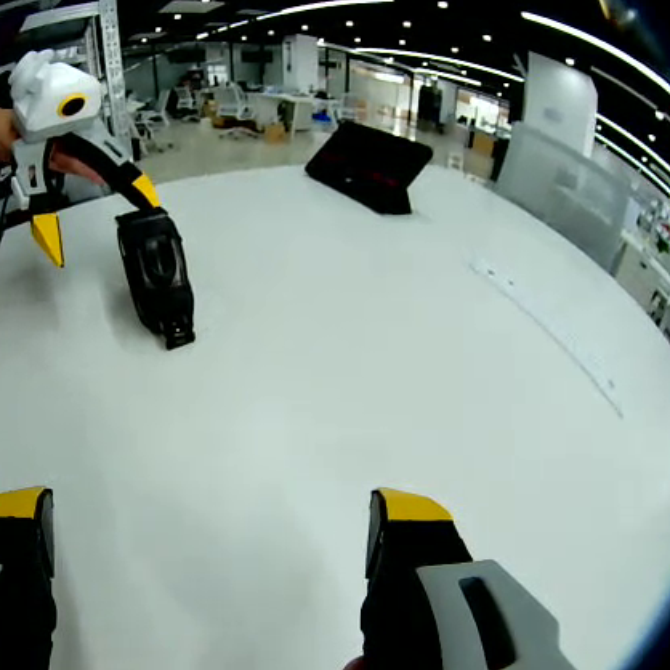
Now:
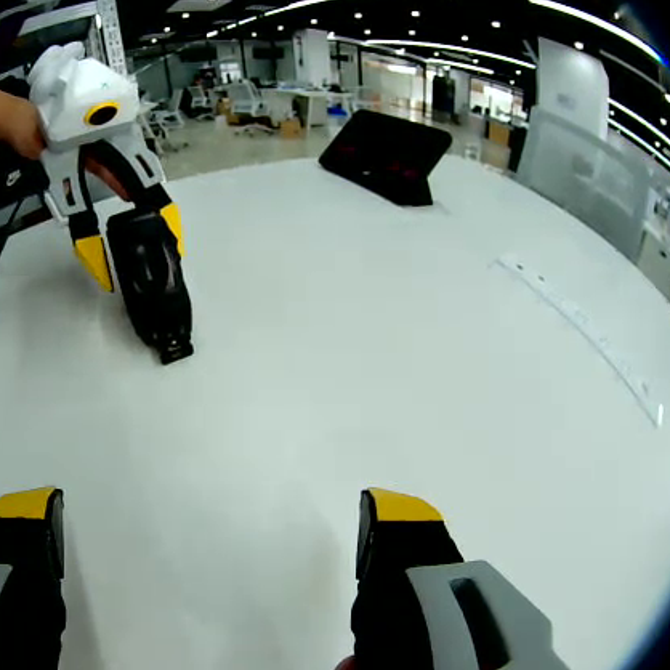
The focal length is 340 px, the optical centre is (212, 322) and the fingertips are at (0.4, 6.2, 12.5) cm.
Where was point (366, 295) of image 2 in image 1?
[351, 295]
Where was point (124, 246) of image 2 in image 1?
[134, 242]
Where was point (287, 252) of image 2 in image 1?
[278, 254]
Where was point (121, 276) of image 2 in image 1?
[128, 269]
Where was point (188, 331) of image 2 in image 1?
[190, 320]
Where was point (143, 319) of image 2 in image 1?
[148, 309]
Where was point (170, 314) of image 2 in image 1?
[174, 305]
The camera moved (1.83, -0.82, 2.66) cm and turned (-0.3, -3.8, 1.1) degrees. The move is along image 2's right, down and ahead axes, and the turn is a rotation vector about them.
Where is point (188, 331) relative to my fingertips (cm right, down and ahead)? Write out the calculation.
Same point in image 1: (190, 320)
Lens distortion: small
With the camera's turn undone = (190, 320) rotated by (0.3, 3.8, -1.1) degrees = (213, 318)
Shift in x = 213 - 188 = 25 px
Pixels from centre = 213 - 212 = 1 px
Depth = (focal length × move right - pixels from centre × move ahead) / shift = (340 × 1.83 - 1 × 2.66) / 25 = (622.2 - 2.66) / 25 = 619.54 / 25 = 24.8 cm
Right of the camera = (x - centre x) × depth / focal length = (188 - 212) × 24.8 / 340 = -1.8 cm
Down from the camera = (y - centre y) × depth / focal length = (331 - 322) × 24.8 / 340 = 0.7 cm
From the fingertips = (right, down, depth) - fingertips = (-1.8, 0.7, 24.8) - (0.4, 6.2, 12.5) = (-2.2, -5.5, 12.3) cm
Between the fingers? no
